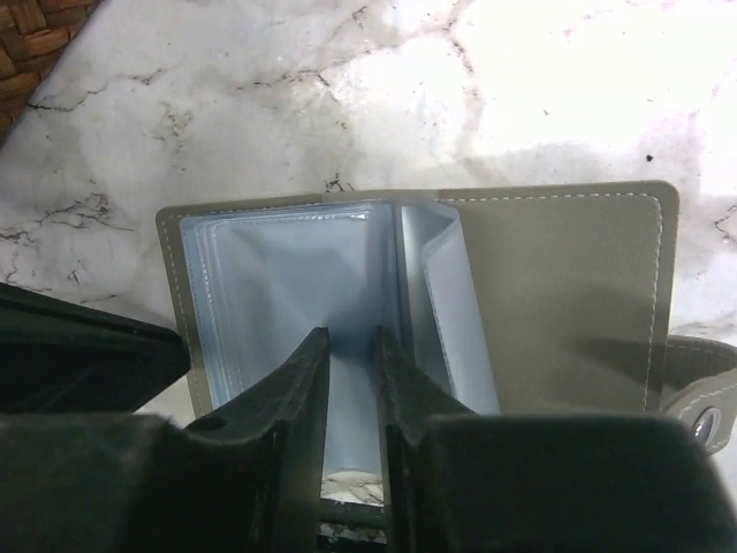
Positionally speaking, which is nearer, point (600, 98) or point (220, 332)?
point (600, 98)

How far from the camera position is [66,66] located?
15.1 cm

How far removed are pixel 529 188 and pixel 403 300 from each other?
0.171ft

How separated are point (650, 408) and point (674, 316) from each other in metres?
0.032

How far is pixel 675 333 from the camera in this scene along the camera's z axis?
0.146 metres

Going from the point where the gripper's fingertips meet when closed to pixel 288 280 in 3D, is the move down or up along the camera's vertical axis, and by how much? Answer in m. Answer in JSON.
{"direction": "up", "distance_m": 0.019}

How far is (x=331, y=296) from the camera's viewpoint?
0.478 ft

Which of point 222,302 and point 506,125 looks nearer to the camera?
point 506,125

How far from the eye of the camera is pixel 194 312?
0.167 m

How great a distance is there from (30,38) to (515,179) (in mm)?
152

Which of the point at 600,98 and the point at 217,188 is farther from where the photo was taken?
the point at 217,188

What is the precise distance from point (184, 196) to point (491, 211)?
0.104 meters

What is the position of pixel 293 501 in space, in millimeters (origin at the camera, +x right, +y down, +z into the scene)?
(-12, 34, 69)

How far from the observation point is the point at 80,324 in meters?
0.130

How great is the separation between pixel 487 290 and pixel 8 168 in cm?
17.8

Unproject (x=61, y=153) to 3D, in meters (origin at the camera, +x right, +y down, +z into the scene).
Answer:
(-0.111, -0.045, 0.159)

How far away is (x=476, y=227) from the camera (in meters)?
0.145

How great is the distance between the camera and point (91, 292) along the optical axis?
6.81 inches

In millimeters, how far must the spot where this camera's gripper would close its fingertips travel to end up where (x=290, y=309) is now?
23

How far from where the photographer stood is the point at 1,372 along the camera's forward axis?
0.366 ft

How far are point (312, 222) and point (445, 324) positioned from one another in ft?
0.169

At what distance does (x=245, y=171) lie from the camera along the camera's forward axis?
0.497 ft

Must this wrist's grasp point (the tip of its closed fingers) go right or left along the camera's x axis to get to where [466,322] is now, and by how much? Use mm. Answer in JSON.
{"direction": "right", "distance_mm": 37}

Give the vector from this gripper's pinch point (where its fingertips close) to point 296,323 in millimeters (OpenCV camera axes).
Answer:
(-19, -5, 3)

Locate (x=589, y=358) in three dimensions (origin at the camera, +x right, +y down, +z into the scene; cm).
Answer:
(7.3, 2.7, 15.0)
